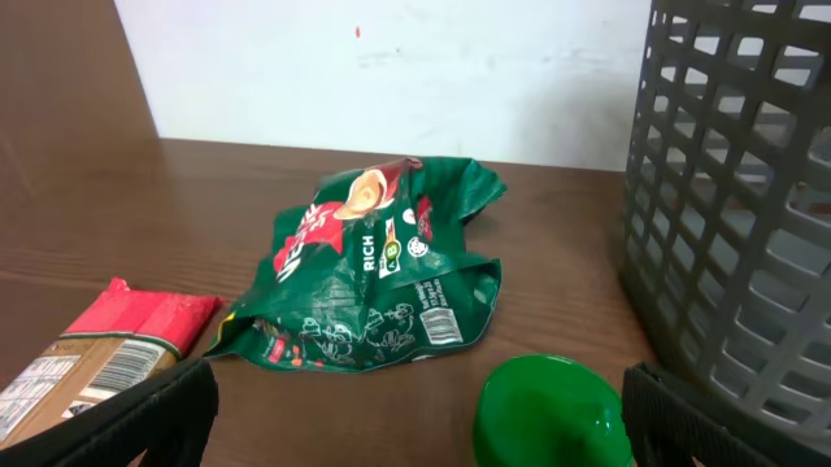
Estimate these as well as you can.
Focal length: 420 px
**Question:** Align with the green round cup: left or right?
**Answer:** Right.

**Question:** Should the TCP slide left or right to align with the green snack bag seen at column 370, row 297?
**Answer:** Left.

**Question:** please estimate depth for the green snack bag
**Answer:** 27.2 cm.

**Question:** The green round cup — how far ahead of the fingertips along the approach axis?
**Answer:** 5.5 cm.

**Question:** How much up or down, in gripper terms, separates the jaws' aim from the green round cup?
**Answer:** 8.0 cm down.

